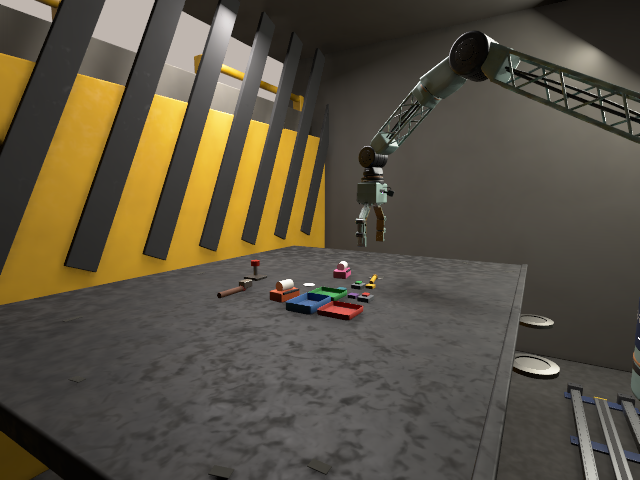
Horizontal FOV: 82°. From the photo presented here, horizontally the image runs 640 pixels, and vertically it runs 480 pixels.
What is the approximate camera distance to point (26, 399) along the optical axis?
24.35 inches

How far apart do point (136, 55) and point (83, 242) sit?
89.8 cm

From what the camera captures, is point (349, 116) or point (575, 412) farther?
point (349, 116)

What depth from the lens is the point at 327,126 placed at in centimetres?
323.2

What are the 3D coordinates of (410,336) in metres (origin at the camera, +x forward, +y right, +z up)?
(0.900, 0.222, -0.237)

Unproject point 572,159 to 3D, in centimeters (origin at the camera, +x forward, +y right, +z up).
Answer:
(238.3, 164.3, 52.4)

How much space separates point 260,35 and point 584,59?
2066 millimetres

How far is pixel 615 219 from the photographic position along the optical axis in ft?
7.55

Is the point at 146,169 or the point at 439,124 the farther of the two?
the point at 439,124

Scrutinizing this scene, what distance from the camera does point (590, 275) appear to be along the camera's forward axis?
2398 mm

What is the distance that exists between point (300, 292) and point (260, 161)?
1.45 m

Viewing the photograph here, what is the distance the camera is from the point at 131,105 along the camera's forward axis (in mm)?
1686

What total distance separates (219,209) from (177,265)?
1.377 ft

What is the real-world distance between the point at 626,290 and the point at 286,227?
228.1 centimetres

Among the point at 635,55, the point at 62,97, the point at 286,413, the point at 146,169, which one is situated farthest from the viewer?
the point at 635,55

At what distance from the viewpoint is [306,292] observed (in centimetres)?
130.5

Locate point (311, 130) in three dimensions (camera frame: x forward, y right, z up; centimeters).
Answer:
(334.2, -7.8, 99.9)

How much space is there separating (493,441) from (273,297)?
79.3 centimetres

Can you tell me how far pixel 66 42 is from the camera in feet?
4.73

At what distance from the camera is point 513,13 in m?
2.46

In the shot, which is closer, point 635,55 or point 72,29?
point 72,29

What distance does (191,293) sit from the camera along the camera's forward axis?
1.29m

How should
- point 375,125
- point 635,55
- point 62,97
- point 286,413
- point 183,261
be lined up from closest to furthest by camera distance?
point 286,413 → point 62,97 → point 183,261 → point 635,55 → point 375,125
